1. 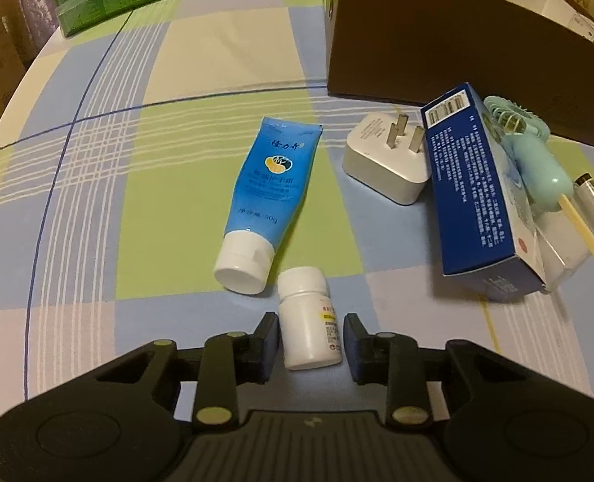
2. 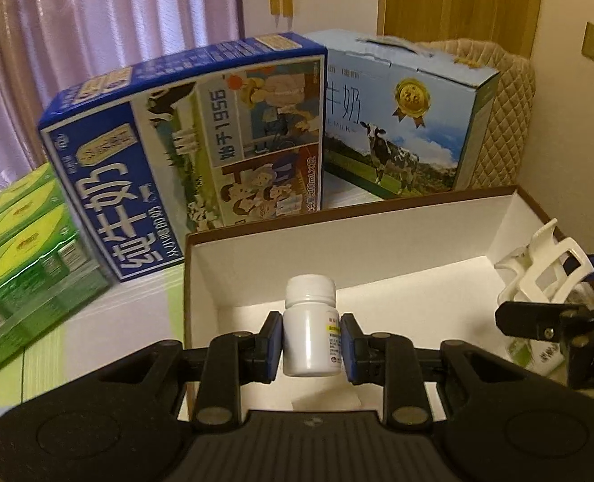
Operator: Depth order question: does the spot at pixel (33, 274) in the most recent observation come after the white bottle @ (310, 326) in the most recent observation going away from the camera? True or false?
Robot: True
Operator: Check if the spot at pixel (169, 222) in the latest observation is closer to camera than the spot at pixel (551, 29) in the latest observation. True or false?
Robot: True
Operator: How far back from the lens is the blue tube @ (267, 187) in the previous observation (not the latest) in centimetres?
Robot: About 20.3 centimetres
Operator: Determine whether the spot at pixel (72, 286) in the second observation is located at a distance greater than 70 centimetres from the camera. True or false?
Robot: False
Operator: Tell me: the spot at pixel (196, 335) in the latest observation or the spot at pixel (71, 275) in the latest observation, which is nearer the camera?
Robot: The spot at pixel (196, 335) in the latest observation
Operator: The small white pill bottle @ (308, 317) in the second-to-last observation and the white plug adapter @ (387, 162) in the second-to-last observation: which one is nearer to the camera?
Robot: The small white pill bottle
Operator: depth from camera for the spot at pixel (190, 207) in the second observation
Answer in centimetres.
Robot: About 34.8 centimetres
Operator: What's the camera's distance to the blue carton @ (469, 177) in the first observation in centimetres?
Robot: About 15.2 centimetres
